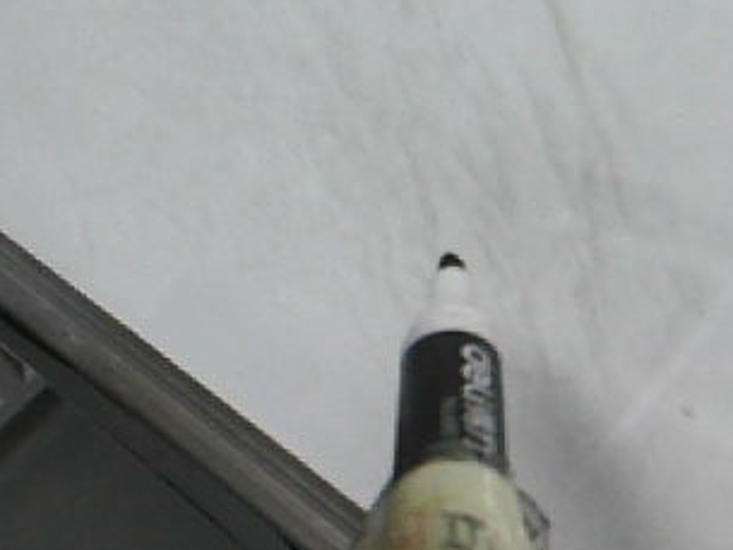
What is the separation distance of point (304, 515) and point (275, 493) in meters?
0.010

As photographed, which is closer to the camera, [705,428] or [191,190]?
[705,428]

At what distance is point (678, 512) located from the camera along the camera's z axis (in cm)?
22.8

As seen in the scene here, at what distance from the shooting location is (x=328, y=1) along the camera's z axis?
266 mm

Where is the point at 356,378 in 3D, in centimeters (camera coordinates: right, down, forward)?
(-0.2, 2.5, 27.8)

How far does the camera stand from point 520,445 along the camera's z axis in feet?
0.824

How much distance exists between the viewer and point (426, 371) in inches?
5.83

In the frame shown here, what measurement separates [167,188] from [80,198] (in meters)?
0.036

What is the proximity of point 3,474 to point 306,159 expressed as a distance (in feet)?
3.640

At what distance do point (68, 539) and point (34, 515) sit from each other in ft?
0.172

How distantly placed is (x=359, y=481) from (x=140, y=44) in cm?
12.3

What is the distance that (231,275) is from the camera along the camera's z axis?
0.984 feet

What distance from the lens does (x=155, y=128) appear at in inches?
12.12

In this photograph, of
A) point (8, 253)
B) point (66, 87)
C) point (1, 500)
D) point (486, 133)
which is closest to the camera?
point (486, 133)

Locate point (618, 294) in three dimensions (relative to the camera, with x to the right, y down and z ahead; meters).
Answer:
(0.050, 0.004, 0.230)

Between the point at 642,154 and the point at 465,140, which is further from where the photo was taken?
the point at 465,140

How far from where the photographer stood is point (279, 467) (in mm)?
298

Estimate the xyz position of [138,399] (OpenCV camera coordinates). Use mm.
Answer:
(-62, 34, 325)

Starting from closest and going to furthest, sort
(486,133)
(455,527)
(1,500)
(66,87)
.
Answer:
(455,527), (486,133), (66,87), (1,500)

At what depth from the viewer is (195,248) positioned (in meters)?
0.307

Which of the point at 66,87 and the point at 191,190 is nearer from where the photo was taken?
the point at 191,190

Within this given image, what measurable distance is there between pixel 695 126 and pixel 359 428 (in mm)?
111

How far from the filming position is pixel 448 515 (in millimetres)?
119
